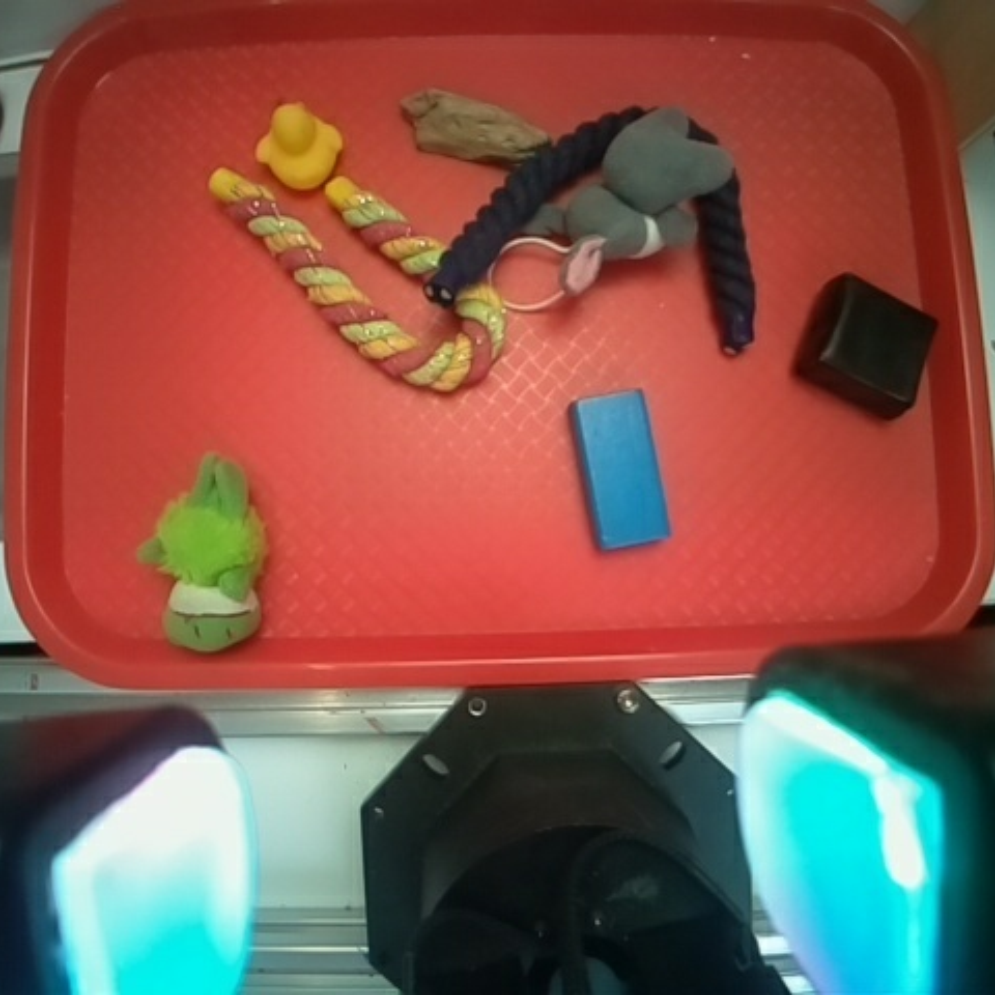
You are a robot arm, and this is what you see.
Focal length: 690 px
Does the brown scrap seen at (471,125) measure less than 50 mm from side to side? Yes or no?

yes

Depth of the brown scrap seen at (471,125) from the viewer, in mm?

285 mm

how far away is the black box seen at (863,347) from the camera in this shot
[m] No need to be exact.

0.28 m

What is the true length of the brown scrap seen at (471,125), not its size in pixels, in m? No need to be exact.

0.06 m

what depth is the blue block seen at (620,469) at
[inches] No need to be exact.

11 in

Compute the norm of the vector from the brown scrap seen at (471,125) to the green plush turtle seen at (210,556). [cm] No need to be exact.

21 cm

